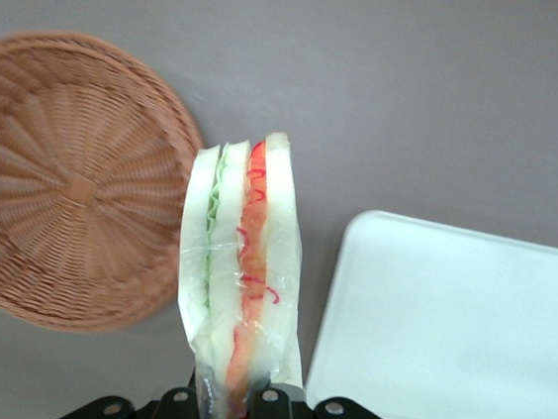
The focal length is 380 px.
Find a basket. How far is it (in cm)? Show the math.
Pixel: (55, 178)
Edge pixels: (75, 34), (75, 330)
Apparent size = 330 - 34 = 296 px
Real size ≈ 28.9 cm
Depth = focal length · real size / apparent size = 380 · 28.9 / 296 = 37.1 cm
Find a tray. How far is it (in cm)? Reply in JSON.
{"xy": [451, 337], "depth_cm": 45.5}
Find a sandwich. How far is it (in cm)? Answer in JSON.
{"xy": [242, 282], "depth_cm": 14.1}
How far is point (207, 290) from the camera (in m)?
0.14
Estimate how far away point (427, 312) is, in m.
0.45
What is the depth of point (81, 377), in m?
0.47
